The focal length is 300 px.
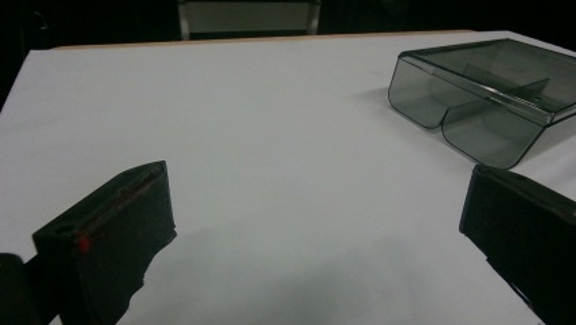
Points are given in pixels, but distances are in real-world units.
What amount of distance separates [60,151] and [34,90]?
4.07 inches

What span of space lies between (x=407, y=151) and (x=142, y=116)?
0.207m

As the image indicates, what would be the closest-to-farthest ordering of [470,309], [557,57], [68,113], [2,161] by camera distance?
[470,309] < [2,161] < [68,113] < [557,57]

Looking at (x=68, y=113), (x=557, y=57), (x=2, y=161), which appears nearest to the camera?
(x=2, y=161)

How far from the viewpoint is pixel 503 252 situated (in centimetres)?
7.8

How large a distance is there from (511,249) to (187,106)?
233 millimetres

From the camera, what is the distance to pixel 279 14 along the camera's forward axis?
178.0cm

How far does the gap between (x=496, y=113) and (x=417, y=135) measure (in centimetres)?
5.7

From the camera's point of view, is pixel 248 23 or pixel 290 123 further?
pixel 248 23

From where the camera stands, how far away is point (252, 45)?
38.4cm

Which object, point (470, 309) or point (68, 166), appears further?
point (68, 166)

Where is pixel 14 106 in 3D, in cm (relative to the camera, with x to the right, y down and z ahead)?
(-21.0, -4.3, 22.6)

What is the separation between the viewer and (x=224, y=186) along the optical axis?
0.585 ft

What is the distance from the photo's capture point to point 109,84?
266 mm

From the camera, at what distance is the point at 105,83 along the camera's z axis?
26.7 centimetres

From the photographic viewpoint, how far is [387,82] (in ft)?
1.076

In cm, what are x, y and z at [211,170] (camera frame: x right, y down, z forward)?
(-4.9, 0.5, 18.9)

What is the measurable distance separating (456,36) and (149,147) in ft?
1.868

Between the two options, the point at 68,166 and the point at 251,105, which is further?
the point at 251,105

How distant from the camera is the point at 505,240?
77 mm

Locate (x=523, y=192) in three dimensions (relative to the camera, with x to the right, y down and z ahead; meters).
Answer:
(0.059, 0.007, 0.073)

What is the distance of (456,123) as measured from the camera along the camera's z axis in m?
0.230

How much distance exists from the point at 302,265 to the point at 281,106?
156 millimetres
